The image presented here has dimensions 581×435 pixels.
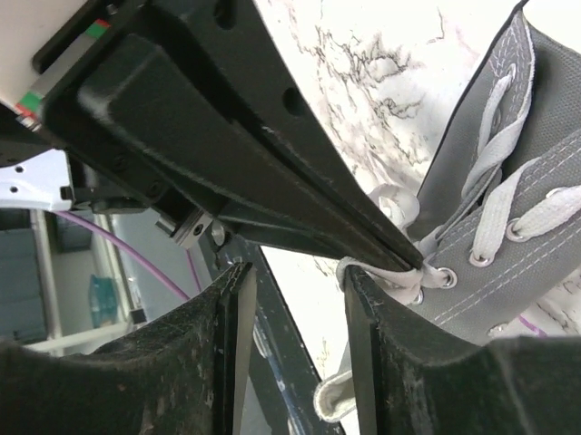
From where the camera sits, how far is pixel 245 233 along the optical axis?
0.176m

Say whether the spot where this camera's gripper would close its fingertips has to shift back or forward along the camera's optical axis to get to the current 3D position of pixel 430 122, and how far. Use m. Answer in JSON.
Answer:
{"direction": "forward", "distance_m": 0.066}

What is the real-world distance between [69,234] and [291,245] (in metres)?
2.561

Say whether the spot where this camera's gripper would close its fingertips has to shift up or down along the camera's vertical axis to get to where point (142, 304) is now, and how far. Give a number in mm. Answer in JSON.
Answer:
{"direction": "down", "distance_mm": 163}

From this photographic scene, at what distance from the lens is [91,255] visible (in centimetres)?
237.2

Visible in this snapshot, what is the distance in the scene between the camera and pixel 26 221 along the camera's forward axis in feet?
7.077

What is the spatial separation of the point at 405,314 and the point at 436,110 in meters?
0.155

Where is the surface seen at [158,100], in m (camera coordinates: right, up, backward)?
(-0.032, 0.029, -0.098)

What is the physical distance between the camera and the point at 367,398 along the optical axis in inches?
3.12

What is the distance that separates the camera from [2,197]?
1.150 ft

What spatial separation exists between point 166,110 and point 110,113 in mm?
14

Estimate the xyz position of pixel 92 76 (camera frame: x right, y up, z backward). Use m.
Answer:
(-0.045, 0.032, -0.092)

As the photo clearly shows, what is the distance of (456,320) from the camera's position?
163 mm

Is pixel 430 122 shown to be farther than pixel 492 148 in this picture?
Yes

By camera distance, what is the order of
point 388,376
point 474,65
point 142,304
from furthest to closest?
point 142,304 → point 474,65 → point 388,376

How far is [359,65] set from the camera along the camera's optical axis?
255mm

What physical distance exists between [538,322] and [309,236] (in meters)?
0.117

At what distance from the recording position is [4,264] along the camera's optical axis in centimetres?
193.7

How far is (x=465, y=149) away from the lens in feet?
0.535

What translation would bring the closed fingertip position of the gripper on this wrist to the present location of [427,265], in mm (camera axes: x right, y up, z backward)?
(52, 1, -6)

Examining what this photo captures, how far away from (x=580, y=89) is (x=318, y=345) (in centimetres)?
26.9

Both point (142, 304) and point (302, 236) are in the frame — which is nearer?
point (302, 236)

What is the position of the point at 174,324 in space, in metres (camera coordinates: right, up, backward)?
(-0.025, -0.024, -0.088)

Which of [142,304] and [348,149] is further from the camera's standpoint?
[142,304]

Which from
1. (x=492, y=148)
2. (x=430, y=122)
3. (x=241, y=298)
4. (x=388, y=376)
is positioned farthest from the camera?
(x=430, y=122)

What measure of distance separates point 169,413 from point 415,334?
47mm

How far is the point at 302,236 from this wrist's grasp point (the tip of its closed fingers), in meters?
0.022
